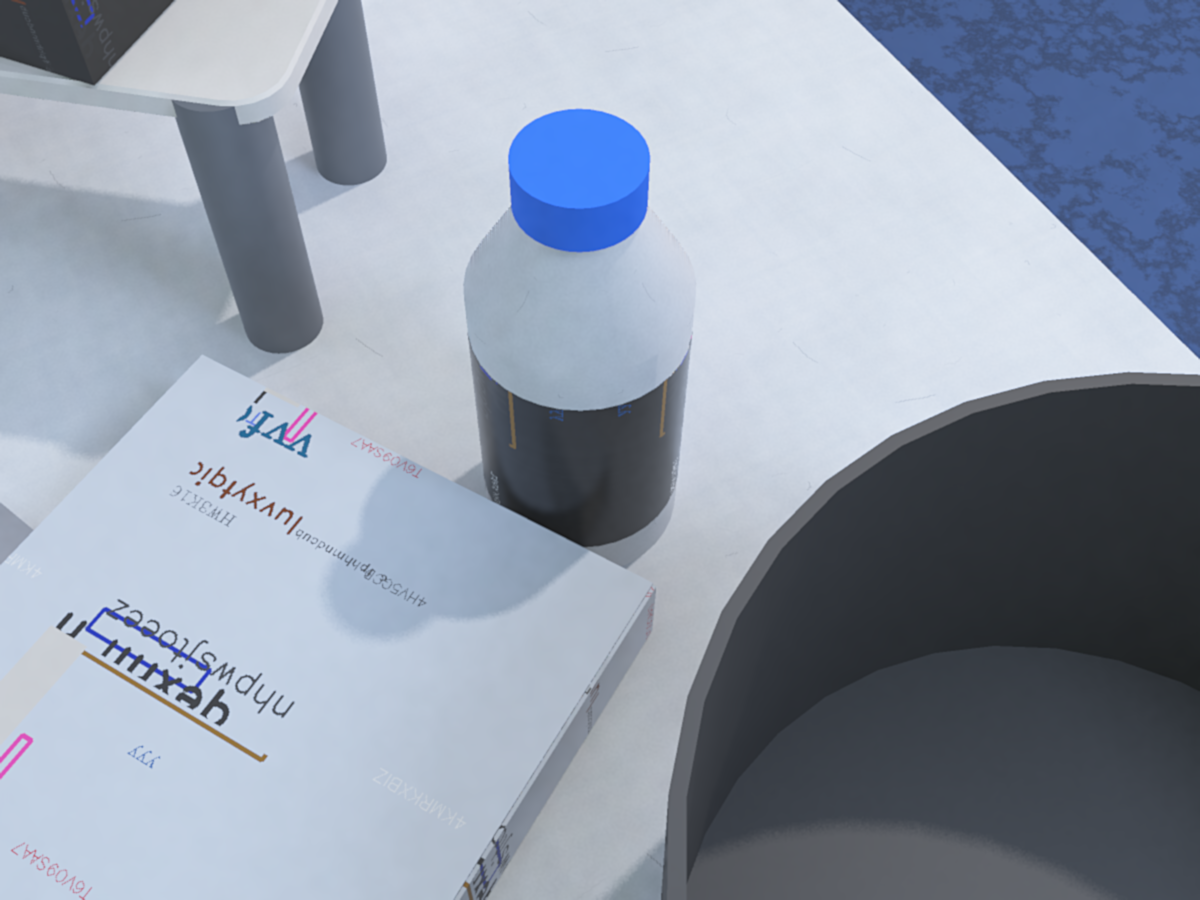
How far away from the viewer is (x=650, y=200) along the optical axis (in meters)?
0.455

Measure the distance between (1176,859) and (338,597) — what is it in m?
0.215

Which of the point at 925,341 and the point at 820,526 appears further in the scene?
the point at 925,341

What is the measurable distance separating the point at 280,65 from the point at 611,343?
12.4cm

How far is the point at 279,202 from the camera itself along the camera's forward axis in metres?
0.370

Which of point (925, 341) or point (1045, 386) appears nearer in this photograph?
point (1045, 386)

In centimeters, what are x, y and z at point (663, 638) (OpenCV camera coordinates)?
(1.7, 5.1, 36.1)

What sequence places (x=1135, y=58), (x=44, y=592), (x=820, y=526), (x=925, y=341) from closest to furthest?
(x=820, y=526), (x=44, y=592), (x=925, y=341), (x=1135, y=58)

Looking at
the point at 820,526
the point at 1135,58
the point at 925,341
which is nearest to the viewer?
the point at 820,526

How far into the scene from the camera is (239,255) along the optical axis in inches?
14.93

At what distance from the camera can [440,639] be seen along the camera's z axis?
1.083 ft

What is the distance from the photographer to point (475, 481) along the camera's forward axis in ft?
1.277

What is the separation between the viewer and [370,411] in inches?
15.87

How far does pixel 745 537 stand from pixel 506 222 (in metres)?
0.128

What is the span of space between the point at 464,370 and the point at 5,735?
0.166 m

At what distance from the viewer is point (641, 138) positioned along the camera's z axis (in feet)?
0.929

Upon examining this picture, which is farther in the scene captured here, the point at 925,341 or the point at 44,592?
the point at 925,341

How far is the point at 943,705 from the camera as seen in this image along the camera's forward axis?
0.345m

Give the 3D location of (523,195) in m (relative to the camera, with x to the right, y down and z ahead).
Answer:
(-0.016, -0.053, 0.276)

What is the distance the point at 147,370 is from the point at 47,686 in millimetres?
121

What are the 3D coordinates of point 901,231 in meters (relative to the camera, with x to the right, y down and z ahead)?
(0.101, -0.073, 0.447)

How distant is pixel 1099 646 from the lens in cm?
34.9

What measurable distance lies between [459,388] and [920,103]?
0.206 meters
